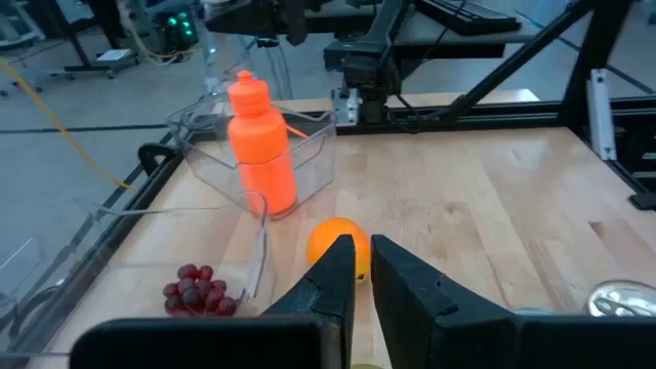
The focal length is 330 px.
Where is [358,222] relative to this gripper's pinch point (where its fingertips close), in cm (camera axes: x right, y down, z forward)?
(2.7, 2.8, 34.1)

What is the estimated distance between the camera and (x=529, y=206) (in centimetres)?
44.8

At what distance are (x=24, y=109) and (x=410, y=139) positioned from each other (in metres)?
3.910

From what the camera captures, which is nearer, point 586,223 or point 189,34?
point 586,223

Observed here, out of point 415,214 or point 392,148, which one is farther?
point 392,148

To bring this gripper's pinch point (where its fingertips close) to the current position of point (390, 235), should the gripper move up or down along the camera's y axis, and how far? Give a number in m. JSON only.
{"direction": "down", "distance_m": 0.042}

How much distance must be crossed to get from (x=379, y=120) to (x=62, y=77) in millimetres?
4555

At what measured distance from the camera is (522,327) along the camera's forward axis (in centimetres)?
3.5

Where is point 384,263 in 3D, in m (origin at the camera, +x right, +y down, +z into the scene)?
(0.014, 0.020, 0.086)

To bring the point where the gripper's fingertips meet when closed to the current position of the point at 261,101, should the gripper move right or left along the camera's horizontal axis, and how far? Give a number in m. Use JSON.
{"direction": "left", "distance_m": 0.091}

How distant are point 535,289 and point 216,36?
0.467m

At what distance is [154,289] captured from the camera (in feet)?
1.286

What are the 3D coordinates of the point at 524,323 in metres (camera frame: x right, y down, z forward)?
(0.021, 0.015, 0.035)

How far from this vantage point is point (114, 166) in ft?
7.149

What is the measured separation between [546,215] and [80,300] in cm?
58.7

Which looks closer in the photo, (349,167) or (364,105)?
(349,167)

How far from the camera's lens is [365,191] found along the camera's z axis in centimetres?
50.3

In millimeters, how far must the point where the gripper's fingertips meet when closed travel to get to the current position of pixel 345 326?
49

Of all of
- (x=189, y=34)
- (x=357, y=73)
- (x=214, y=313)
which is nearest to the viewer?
(x=214, y=313)

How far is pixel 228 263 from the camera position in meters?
0.415

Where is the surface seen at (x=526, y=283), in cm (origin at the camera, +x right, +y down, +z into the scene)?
(21.2, 10.3, 35.6)

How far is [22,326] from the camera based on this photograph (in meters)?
0.336

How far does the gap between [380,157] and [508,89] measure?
1.217 ft

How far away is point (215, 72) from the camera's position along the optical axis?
43.3 centimetres

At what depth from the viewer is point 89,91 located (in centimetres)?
329.2

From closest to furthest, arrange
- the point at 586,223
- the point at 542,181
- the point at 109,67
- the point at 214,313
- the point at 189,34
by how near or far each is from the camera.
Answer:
the point at 214,313 < the point at 586,223 < the point at 542,181 < the point at 109,67 < the point at 189,34

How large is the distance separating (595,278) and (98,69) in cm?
463.0
